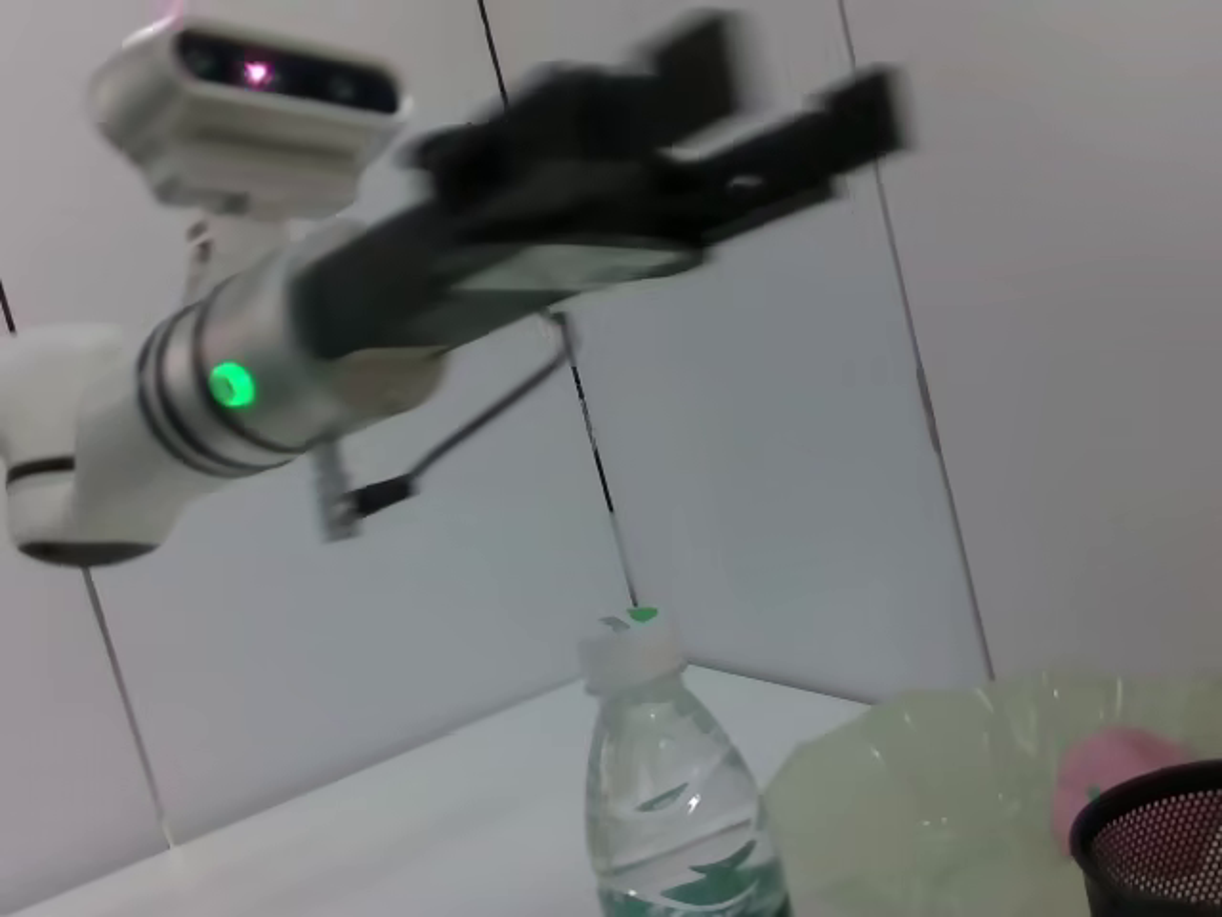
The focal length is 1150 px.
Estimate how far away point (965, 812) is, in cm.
53.9
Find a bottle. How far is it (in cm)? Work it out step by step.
Position in the image: (676, 826)
Edges: (587, 790), (740, 756)
Apparent size = sqrt((740 - 587)^2 + (790 - 756)^2) = 157 px
Physical size ≈ 5.0 cm
Distance from the camera = focal length * physical size / apparent size = 1150 * 5.0 / 157 = 36.6 cm
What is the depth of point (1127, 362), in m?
0.527
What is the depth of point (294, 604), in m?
0.887
